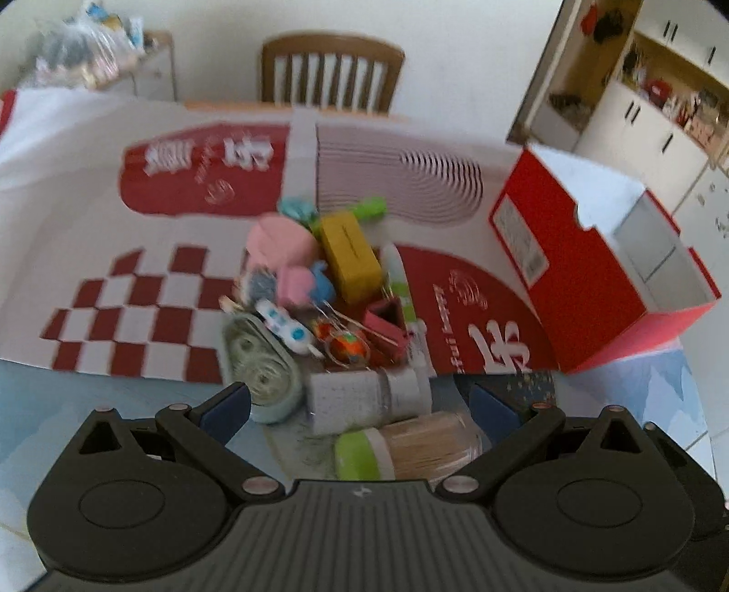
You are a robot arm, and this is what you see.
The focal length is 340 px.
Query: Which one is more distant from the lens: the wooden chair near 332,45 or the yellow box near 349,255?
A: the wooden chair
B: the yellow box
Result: A
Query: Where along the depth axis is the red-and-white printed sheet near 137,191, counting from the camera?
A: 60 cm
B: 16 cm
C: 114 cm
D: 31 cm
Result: D
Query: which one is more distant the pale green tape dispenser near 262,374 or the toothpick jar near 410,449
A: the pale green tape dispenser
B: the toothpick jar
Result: A
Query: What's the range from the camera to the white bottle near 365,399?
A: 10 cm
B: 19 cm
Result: B
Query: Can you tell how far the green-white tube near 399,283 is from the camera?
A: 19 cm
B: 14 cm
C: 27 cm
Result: C
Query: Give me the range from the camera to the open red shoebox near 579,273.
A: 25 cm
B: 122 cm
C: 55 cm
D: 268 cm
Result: A
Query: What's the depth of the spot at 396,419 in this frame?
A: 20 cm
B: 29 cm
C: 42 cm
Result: A
